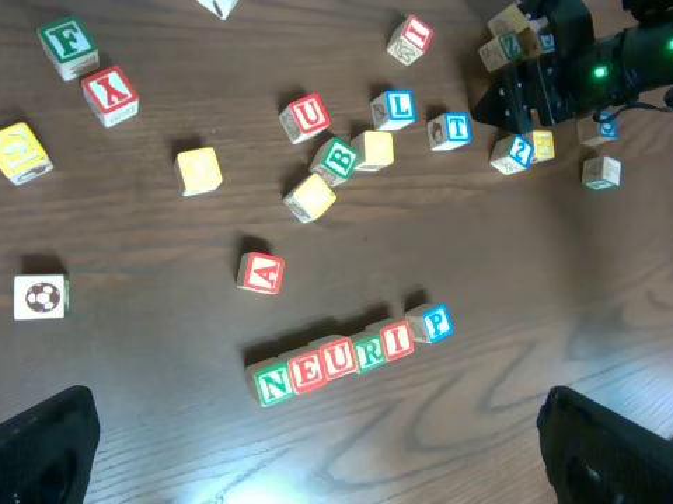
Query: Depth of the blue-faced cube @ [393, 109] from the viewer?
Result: 0.435 metres
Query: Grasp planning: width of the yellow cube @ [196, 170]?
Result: 0.033 metres
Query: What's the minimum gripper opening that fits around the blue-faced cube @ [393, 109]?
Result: 0.042 metres
